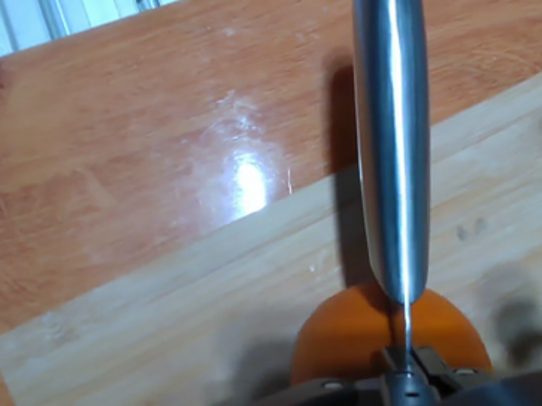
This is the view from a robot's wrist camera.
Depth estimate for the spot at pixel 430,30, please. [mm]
Approximately 339 mm.
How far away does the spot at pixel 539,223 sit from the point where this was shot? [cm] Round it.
Looks like 31 cm.
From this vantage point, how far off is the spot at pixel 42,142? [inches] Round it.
13 in from the camera.
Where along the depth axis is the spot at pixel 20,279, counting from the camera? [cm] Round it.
Approximately 32 cm.
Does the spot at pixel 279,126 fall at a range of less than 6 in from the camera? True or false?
False.
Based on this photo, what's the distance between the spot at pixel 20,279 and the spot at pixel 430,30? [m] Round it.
Just about 0.23 m.
